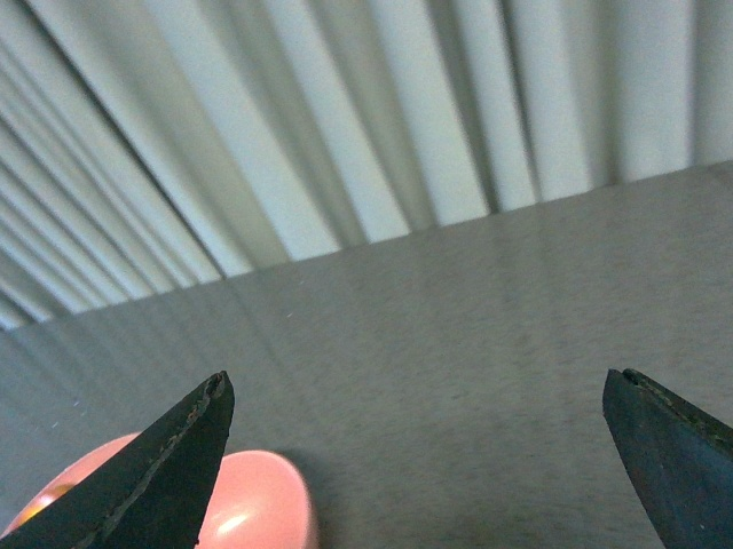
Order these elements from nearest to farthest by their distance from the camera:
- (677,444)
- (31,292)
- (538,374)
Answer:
1. (677,444)
2. (538,374)
3. (31,292)

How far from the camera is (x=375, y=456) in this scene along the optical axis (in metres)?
0.367

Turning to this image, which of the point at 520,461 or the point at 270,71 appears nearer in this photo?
the point at 520,461

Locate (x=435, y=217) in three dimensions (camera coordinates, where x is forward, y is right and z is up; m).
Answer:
(0.608, 0.091, 0.083)

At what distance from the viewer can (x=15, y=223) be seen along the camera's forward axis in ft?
2.269

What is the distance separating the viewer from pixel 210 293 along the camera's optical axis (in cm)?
68.0

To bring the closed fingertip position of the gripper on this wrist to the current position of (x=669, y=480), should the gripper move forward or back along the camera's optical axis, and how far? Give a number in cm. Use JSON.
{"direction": "back", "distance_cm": 2.0}

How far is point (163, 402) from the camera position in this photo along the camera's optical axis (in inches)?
20.44

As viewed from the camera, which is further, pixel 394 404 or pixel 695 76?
pixel 695 76

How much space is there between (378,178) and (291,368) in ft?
0.831

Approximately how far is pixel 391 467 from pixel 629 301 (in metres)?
0.252

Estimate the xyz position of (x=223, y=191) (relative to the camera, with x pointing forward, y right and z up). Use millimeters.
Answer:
(629, -198, 122)

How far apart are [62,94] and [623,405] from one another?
66.4cm

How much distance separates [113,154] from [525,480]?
0.603 m

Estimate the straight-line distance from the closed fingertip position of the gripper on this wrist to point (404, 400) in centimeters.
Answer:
31.3

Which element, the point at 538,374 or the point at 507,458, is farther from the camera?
the point at 538,374

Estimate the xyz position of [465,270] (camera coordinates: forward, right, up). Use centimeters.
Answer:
(51.4, 11.1, 1.1)

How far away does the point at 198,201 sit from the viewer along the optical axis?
625 mm

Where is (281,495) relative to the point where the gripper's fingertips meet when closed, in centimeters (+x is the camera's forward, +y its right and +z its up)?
(23.1, -7.1, -13.5)

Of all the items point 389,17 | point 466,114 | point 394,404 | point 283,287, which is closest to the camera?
point 394,404

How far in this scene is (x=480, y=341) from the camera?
42.4 centimetres

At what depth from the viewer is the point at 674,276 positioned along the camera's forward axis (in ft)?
1.326

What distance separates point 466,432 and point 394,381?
90 mm

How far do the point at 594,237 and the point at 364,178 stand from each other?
0.273 m

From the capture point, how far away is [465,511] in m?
0.309

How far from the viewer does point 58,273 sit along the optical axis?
0.761m

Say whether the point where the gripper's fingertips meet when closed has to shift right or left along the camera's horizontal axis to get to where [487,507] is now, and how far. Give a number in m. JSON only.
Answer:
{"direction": "right", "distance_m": 0.073}
